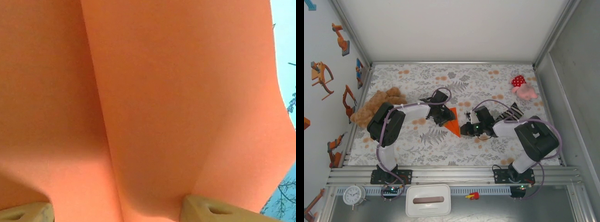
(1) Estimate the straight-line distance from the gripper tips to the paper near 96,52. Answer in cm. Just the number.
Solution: 5.1
